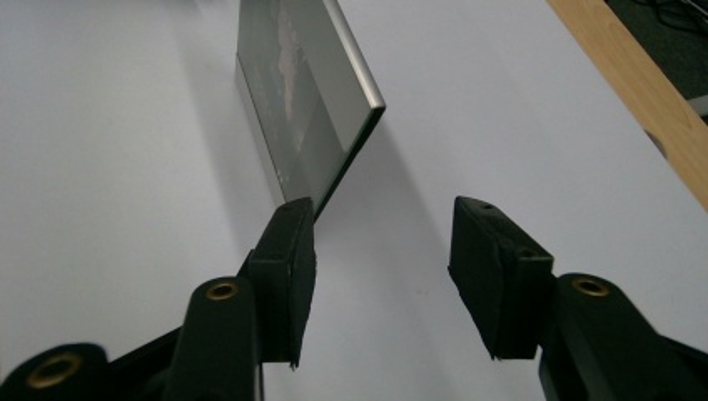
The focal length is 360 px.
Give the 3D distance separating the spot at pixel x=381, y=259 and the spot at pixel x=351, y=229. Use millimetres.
30 mm
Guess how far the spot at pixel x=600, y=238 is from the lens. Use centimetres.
28.4 cm
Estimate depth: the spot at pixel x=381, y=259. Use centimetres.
25.8 cm
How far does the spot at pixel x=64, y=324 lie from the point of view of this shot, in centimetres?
22.1 cm
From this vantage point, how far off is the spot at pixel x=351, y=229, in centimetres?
26.3 cm
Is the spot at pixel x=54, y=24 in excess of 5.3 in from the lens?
yes
